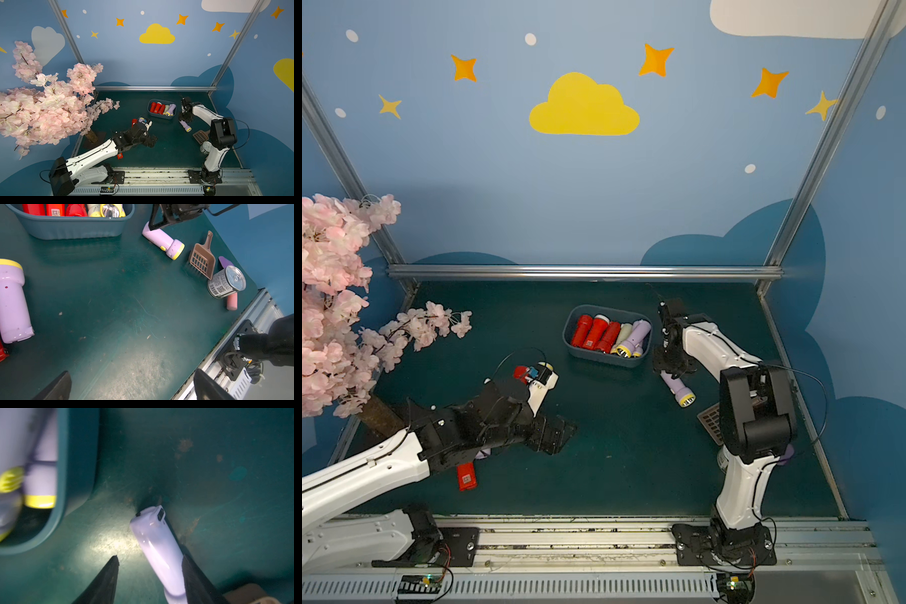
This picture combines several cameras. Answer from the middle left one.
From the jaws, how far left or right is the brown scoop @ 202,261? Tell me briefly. The side-to-side move that centers the gripper on the brown scoop @ 202,261 is 22.2 centimeters right.
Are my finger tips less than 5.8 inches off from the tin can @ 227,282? Nope.
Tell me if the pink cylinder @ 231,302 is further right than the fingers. Yep.
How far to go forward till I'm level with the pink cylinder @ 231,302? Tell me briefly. The axial distance from the jaws to the pink cylinder @ 231,302 is 26.0 centimeters.
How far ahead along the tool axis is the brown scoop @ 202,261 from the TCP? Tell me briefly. The approach depth from the fingertips to the brown scoop @ 202,261 is about 33.0 centimeters.
